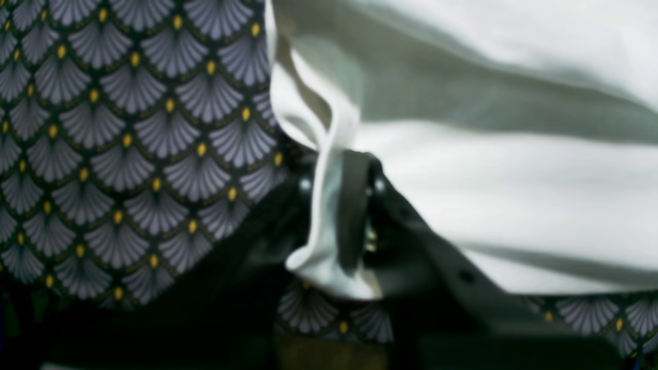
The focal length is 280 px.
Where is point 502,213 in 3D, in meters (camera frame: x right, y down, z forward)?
(0.073, 0.011, 0.121)

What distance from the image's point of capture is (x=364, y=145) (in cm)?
12.3

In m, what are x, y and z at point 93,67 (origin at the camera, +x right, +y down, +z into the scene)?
(-0.123, -0.062, 0.141)

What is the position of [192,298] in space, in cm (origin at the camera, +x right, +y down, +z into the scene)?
(-2.8, 2.2, 5.5)

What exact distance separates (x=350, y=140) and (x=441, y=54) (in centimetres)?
5.4

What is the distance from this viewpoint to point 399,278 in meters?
0.080

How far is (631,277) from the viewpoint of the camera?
118 millimetres

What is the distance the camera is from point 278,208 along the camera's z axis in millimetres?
84

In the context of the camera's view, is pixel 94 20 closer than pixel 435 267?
No

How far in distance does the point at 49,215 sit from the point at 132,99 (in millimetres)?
78

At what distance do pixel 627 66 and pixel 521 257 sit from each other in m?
0.092

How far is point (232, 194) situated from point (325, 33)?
8.7 centimetres

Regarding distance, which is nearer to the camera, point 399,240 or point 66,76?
point 399,240

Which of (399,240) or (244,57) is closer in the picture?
(399,240)

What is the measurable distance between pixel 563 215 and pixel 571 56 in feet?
0.221

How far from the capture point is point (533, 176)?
0.122 meters

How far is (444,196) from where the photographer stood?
0.403ft

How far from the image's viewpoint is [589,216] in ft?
0.391

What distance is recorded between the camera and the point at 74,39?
0.141m

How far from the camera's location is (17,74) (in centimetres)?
14.5

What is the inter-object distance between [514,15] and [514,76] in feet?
0.083
